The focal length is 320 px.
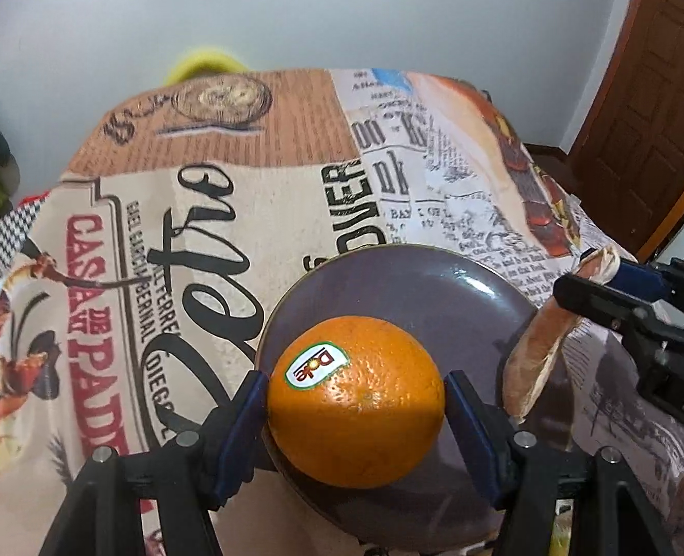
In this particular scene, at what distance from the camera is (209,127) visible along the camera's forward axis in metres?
0.301

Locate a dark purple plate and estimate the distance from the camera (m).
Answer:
[409,290], 0.208 m

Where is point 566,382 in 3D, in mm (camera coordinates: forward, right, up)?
(161, 147, -67)

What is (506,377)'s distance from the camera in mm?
161

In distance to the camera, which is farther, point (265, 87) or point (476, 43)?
point (476, 43)

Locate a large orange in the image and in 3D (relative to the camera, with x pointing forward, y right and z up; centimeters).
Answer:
(357, 399), at (9.0, 0.4, -3.6)

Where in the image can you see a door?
(667, 90)

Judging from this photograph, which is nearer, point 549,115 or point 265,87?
point 265,87

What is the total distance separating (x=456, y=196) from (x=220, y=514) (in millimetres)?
316

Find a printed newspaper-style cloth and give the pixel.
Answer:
(176,250)

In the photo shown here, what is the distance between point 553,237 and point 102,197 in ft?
1.479

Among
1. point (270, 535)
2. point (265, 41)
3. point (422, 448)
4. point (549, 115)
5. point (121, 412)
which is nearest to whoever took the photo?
point (422, 448)

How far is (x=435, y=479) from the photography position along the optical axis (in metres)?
0.136

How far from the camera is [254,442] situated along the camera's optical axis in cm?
8.8

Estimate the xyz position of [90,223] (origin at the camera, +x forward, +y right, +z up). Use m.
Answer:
(0.219, -0.230, 0.053)

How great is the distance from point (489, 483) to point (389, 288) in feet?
0.503

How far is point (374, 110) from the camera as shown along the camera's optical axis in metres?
0.353

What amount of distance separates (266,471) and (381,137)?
1.048ft

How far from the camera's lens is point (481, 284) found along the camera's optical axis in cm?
21.1

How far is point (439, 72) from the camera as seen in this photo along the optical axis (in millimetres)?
1124

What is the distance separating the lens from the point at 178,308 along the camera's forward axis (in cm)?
18.9
